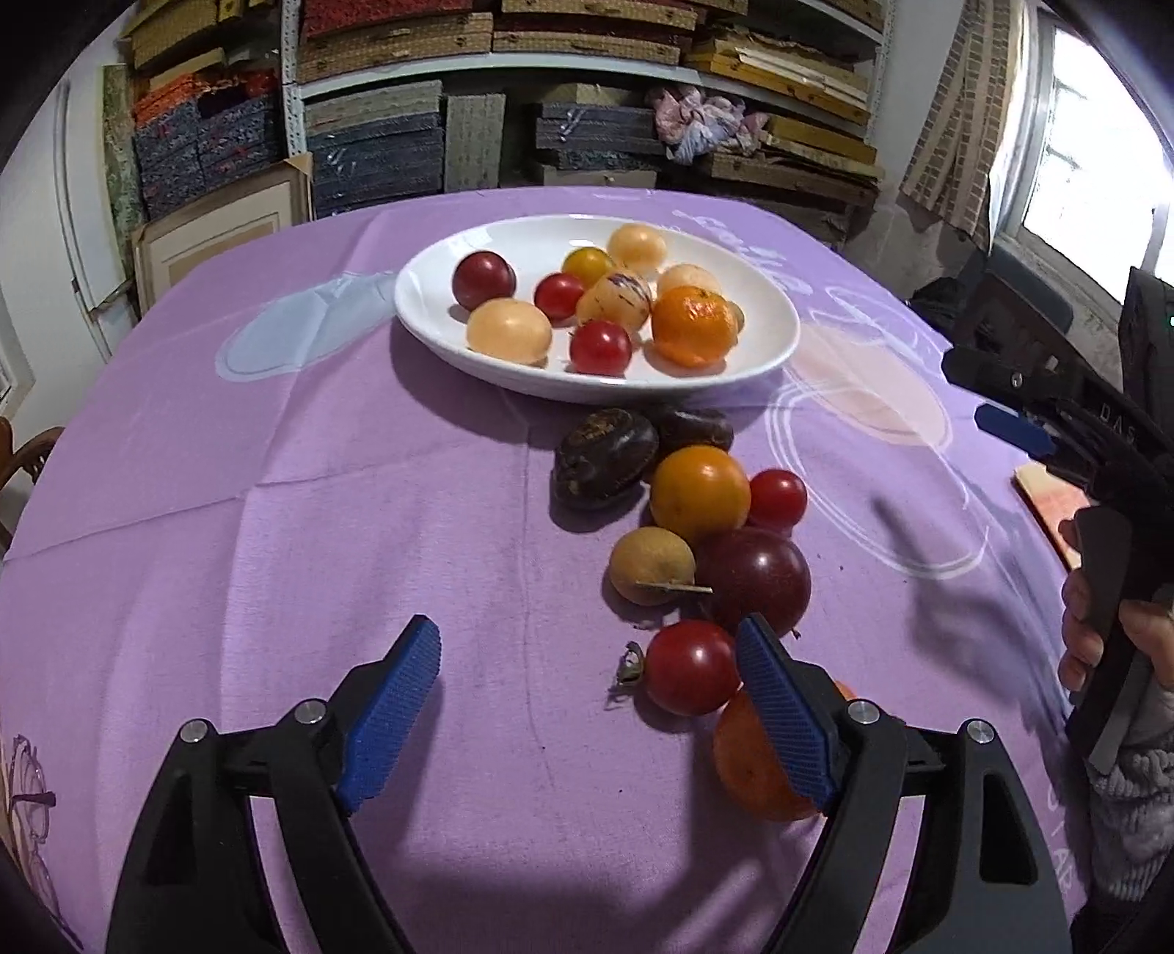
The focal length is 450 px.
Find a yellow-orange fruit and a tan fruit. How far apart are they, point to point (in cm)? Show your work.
Yellow-orange fruit: at (700, 494), depth ≈ 15.3 cm
Tan fruit: at (650, 565), depth ≈ 14.3 cm
Offset across the image ≈ 3.0 cm
Depth offset = 15.3 − 14.3 = 1.0 cm
Straight-line distance = √(offset across the image² + depth offset²) = √(3.0² + 1.0²) = 3.2 cm
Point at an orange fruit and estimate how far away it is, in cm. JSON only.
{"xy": [748, 764], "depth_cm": 9.7}
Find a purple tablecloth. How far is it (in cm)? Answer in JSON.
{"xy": [293, 514], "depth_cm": 16.8}
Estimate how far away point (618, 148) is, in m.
1.030
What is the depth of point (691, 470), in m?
0.155
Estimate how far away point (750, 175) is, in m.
1.043
